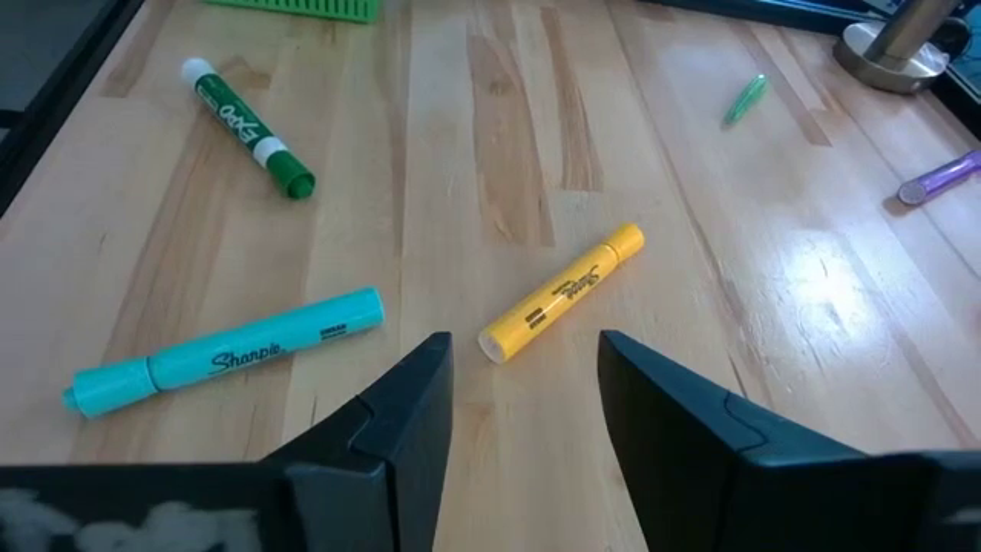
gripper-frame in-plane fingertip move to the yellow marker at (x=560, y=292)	Right 2.6cm / down 4.3cm
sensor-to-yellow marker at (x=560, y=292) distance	25.4cm
